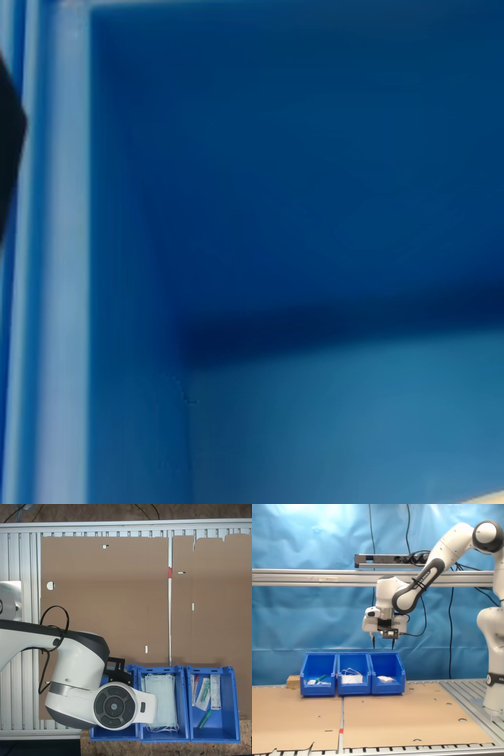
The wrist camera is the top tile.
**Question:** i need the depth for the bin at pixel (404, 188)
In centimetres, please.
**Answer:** 28.8 cm from the camera.

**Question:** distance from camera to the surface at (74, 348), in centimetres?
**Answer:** The depth is 19.4 cm.

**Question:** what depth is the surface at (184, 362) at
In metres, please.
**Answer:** I'd say 0.323 m.

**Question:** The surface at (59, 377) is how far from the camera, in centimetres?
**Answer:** Roughly 19.1 cm from the viewpoint.

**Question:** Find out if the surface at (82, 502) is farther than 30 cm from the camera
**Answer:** No.

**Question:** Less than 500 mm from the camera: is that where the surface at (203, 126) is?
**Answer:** Yes.

